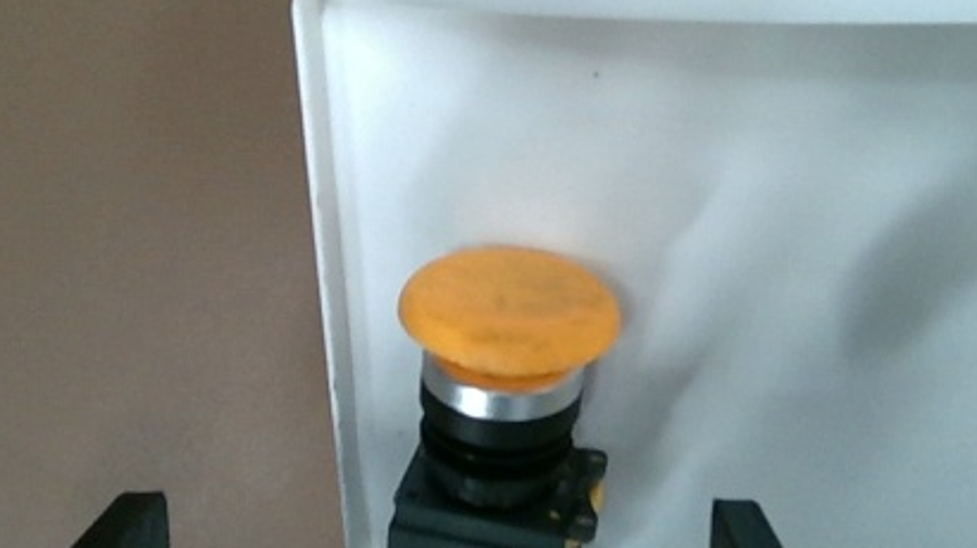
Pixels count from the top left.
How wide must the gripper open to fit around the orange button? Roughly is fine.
Around 0.03 m across.
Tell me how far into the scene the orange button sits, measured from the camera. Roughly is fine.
Somewhere near 0.17 m.
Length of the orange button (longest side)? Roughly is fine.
I make the orange button about 0.04 m.
